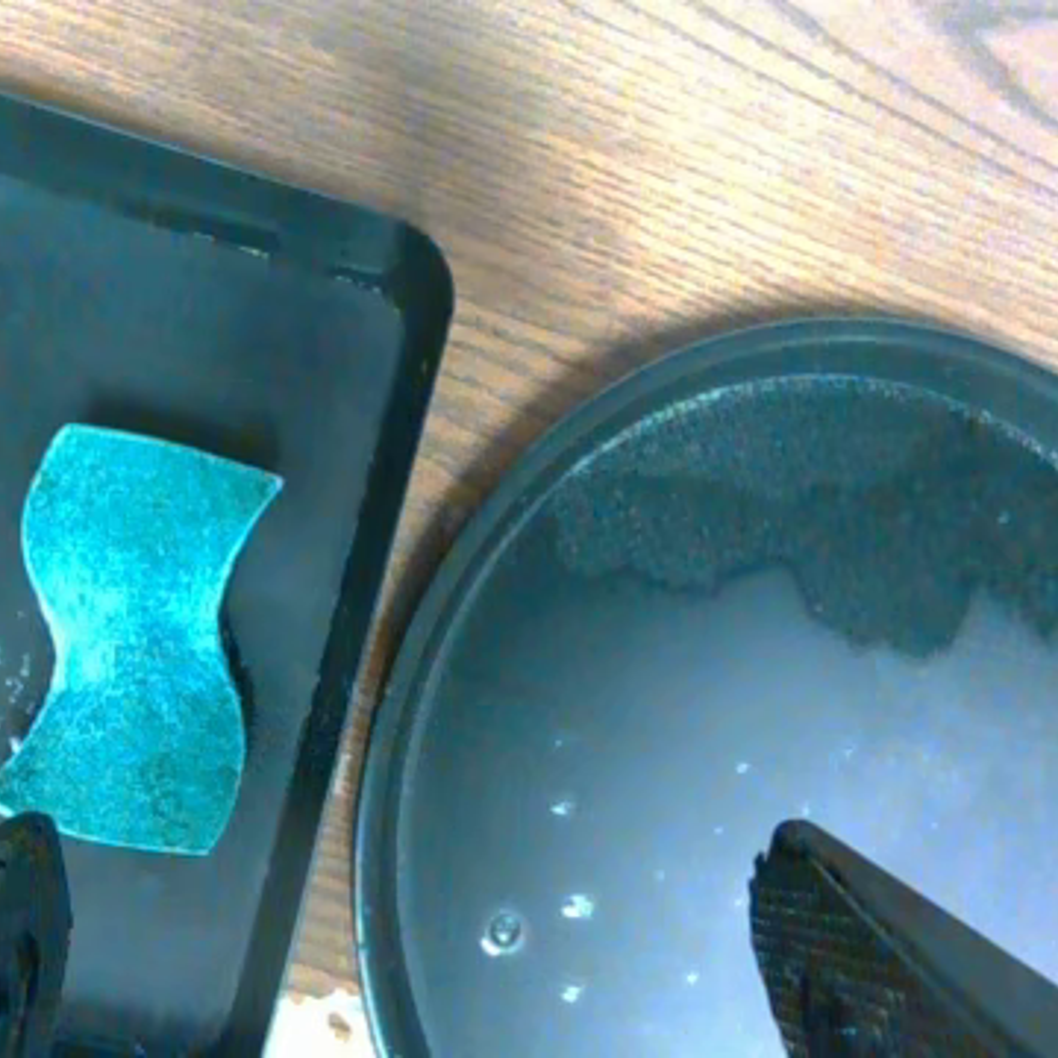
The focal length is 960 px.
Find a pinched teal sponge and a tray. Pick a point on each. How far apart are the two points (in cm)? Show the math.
Pinched teal sponge: pixel (142, 512), depth ≈ 27.5 cm
Tray: pixel (30, 277), depth ≈ 30.7 cm
Difference in the image plane ≈ 8.9 cm
Depth difference = 30.7 − 27.5 = 3.2 cm
Total distance = √(difference in the image plane² + depth difference²) = √(8.9² + 3.2²) = 9.5 cm
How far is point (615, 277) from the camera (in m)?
0.346
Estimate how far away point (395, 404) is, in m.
0.321
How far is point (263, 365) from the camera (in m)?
0.317
